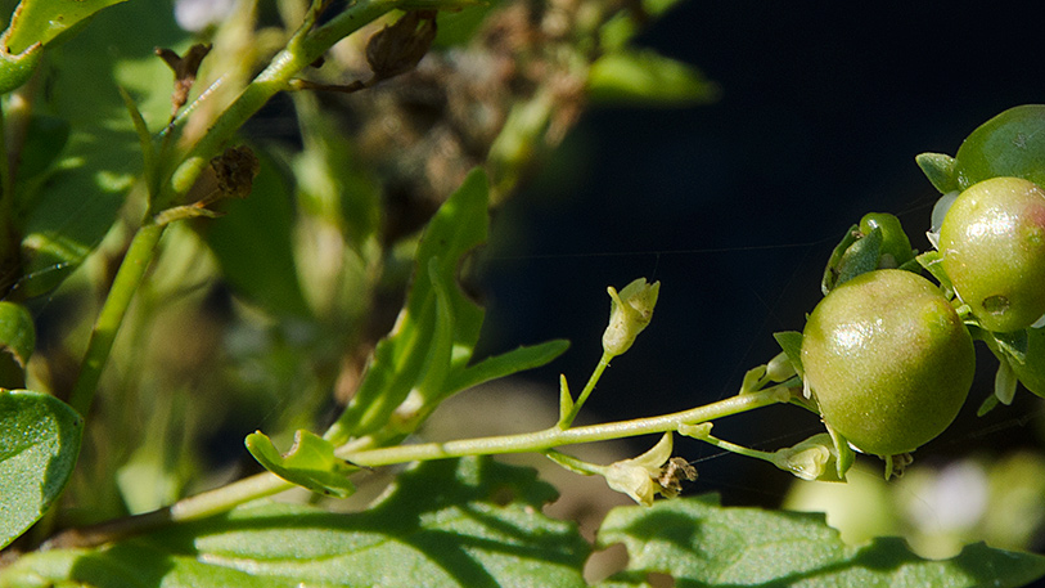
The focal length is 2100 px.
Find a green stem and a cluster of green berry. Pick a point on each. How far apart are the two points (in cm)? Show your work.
Green stem: at (427, 449), depth ≈ 10.2 cm
Cluster of green berry: at (974, 287), depth ≈ 9.1 cm
Difference across the image ≈ 2.6 cm
Depth difference = 10.2 - 9.1 = 1.1 cm
Straight-line distance = √(difference across the image² + depth difference²) = √(2.6² + 1.1²) = 2.8 cm
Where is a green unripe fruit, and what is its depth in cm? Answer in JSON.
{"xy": [887, 362], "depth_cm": 9.0}
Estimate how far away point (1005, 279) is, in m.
0.09
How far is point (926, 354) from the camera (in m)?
0.09
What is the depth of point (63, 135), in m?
0.12
